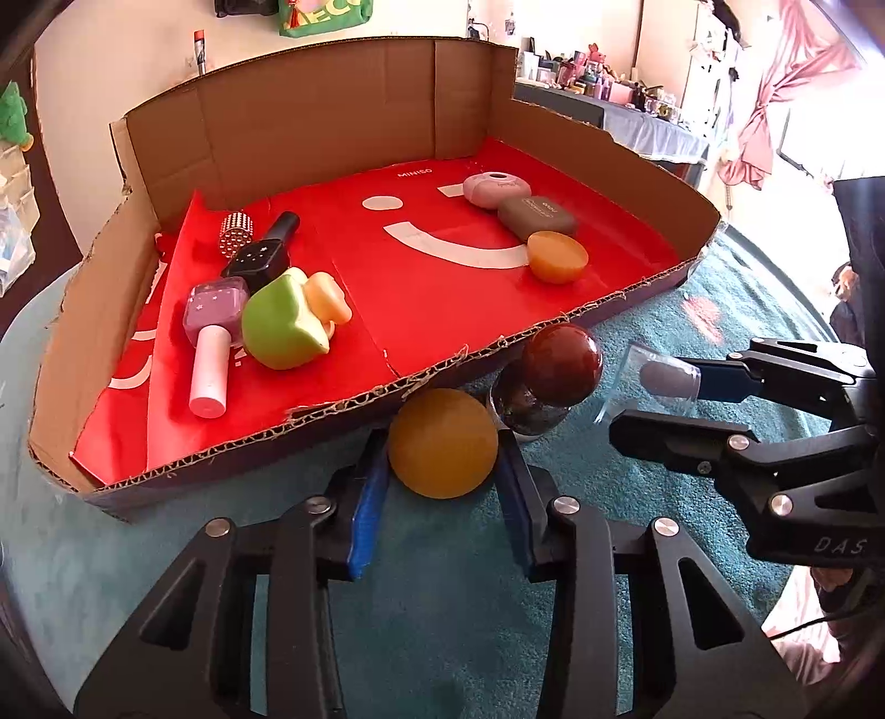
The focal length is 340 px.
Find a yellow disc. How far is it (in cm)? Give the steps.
Position in the image: (443, 435)
Endpoints: (388, 443), (497, 443)
Size in pixels = 497 - 388 = 109 px
Physical size: about 3.6 cm
Depth = focal length * physical size / size in pixels = 340 * 3.6 / 109 = 11.2 cm
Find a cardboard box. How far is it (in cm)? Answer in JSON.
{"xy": [425, 98], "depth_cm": 25.9}
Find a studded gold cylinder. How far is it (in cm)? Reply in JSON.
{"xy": [235, 235], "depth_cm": 18.9}
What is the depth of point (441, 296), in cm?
17.5
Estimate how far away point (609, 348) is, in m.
0.162
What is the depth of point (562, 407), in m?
0.100
